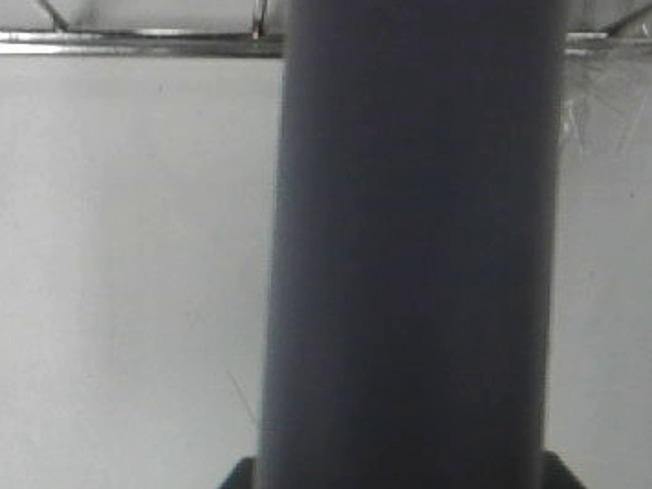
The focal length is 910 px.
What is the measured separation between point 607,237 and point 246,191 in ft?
0.272

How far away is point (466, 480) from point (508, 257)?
0.022 m

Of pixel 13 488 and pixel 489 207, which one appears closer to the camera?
pixel 489 207

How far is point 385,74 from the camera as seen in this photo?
9.1cm

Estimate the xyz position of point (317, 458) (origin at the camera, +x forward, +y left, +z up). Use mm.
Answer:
(90, 1, -21)

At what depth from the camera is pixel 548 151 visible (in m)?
0.096

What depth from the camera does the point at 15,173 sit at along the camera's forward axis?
7.78 inches

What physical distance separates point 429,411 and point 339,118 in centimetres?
3.0

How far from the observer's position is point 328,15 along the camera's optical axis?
9.5cm

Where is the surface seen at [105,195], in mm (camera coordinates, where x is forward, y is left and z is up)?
(199, 47, 10)

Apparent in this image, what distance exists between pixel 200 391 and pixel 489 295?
0.411 feet

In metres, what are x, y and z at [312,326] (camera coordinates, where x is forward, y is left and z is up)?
(0.092, 0.001, -0.008)

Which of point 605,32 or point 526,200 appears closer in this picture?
point 526,200

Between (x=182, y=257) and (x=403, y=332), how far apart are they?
0.393 ft

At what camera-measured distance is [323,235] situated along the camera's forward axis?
92 mm

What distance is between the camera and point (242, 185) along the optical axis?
20.1cm

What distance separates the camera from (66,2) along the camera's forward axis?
0.196 m

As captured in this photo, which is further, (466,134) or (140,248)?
(140,248)

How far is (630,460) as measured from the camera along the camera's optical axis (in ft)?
0.697

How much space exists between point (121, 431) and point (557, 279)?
0.104 meters

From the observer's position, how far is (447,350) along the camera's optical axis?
8.8cm
